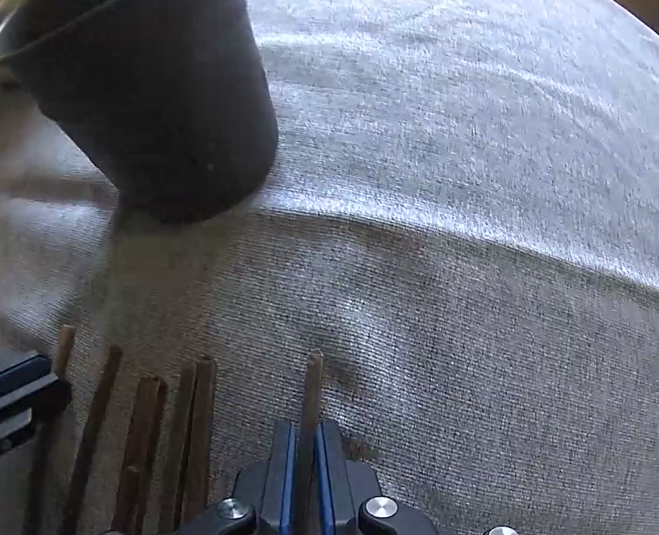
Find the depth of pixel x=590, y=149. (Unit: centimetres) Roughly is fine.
About 16 cm from the camera.
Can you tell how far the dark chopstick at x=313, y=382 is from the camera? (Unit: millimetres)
128 mm.
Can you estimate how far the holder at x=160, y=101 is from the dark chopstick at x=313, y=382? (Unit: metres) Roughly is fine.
Just about 0.10 m.
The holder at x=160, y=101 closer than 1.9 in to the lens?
No
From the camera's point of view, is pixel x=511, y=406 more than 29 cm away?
No
